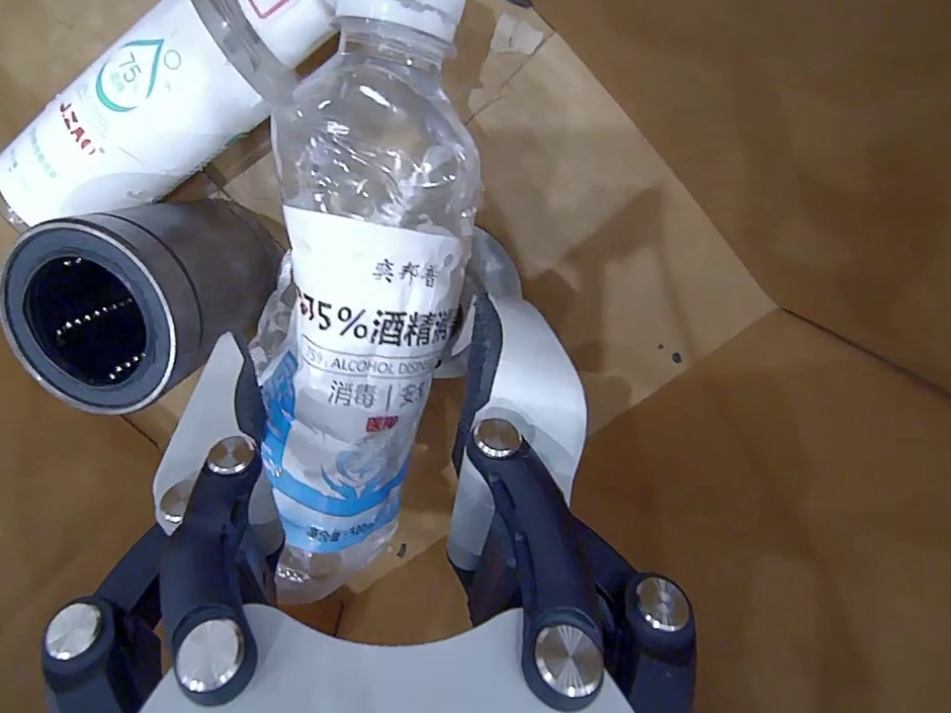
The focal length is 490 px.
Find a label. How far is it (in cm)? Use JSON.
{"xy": [375, 313], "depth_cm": 10.8}
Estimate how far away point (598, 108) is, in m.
0.143
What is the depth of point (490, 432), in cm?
8.0
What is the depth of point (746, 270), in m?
0.152
